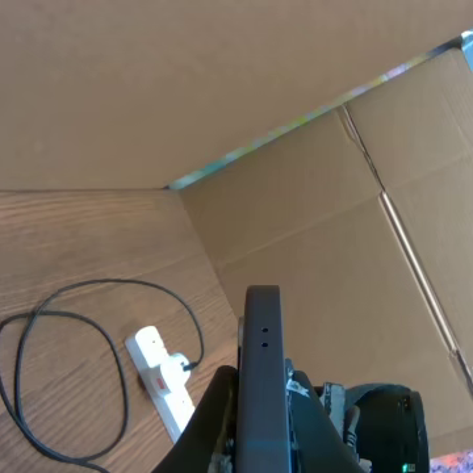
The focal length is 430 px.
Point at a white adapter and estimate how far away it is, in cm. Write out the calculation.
Position in the image: (164, 376)
Edge pixels: (147, 391), (187, 371)
Size in the image = sqrt((187 - 147)**2 + (391 - 371)**2) = 45 px
Real size ~ 6.9 cm
Depth = focal length * real size / size in the image = 430 * 6.9 / 45 = 65.9 cm
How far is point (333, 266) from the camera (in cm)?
97.8
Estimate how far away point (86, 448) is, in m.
0.523
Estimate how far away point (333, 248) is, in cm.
97.4
